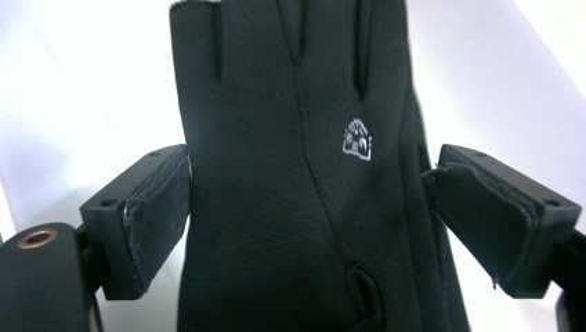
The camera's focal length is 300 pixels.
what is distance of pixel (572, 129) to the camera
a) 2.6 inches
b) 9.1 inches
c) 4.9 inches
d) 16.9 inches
b
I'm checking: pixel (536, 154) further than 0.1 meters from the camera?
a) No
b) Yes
b
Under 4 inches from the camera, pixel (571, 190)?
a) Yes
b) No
b
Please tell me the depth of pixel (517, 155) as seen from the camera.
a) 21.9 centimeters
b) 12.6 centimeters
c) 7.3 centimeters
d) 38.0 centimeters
a
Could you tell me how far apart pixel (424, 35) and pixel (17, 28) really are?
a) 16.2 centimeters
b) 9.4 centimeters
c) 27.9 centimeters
c
